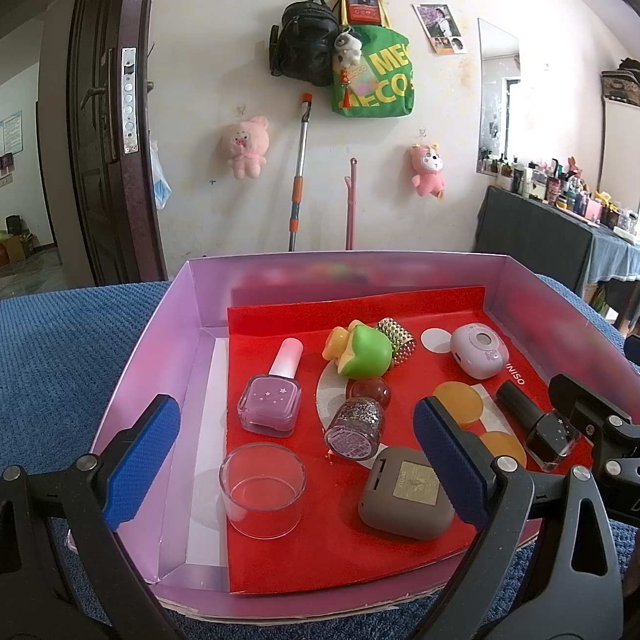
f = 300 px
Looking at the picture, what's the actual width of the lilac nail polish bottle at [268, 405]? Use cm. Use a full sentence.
The lilac nail polish bottle at [268, 405] measures 3.3 cm across.
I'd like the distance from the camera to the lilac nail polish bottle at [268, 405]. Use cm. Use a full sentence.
In camera coordinates, the lilac nail polish bottle at [268, 405] has a depth of 17.4 cm.
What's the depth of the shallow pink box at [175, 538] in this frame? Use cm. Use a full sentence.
In camera coordinates, the shallow pink box at [175, 538] has a depth of 11.5 cm.
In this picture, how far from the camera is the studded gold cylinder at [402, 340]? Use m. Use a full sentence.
The depth of the studded gold cylinder at [402, 340] is 0.217 m.
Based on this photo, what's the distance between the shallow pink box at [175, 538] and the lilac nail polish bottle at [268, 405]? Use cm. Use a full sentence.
The distance from the shallow pink box at [175, 538] to the lilac nail polish bottle at [268, 405] is 9.6 cm.
